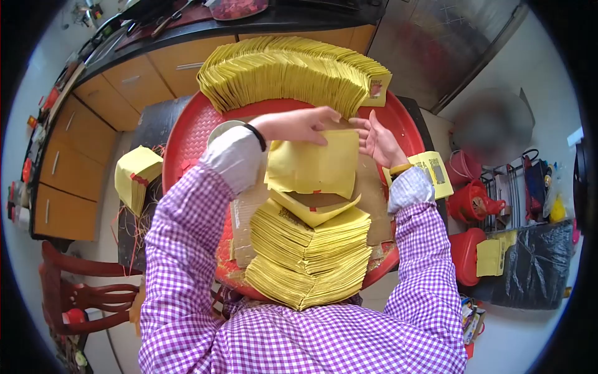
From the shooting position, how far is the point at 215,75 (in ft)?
1.339

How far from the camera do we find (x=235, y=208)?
1.486 feet

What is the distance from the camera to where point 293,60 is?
0.428 meters

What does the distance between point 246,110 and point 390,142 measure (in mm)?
414

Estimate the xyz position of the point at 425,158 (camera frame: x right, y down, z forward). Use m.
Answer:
(0.371, -0.080, 0.451)

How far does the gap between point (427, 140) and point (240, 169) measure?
2.088 ft

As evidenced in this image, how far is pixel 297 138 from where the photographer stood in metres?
0.313

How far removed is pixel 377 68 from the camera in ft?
1.493

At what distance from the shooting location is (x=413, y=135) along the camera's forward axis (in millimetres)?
514

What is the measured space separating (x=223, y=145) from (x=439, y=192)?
53.8 centimetres

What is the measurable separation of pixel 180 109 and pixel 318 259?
0.633 meters

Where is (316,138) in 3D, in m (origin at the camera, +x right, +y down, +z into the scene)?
(0.038, -0.087, 0.340)

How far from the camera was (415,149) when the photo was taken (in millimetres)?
514

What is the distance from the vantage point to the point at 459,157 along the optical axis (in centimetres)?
111.3

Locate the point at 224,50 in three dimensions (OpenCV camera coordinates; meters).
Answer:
(-0.202, -0.389, 0.422)

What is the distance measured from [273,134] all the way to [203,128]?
340mm

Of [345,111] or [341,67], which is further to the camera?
[345,111]

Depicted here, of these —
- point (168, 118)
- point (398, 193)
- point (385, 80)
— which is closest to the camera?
point (398, 193)

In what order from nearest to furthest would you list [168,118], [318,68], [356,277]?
[356,277], [318,68], [168,118]

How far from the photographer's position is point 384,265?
0.427 metres

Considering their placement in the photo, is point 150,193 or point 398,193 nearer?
point 398,193

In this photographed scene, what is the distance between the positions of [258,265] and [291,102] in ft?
1.509

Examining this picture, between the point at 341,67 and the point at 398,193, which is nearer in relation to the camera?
the point at 398,193
